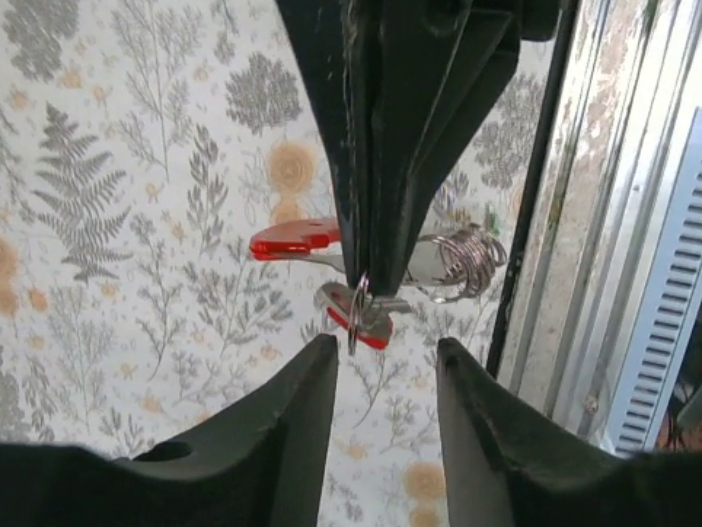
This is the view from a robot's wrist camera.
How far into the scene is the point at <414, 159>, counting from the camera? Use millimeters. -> Approximately 127 mm.
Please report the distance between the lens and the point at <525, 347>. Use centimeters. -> I'd say 43.5 cm.
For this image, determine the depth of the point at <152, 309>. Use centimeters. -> Looks like 52.2 cm.
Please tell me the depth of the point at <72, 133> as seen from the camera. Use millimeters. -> 501 mm from the camera.
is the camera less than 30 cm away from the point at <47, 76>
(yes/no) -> No
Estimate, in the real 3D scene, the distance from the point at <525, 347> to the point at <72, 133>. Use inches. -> I get 16.5 in.
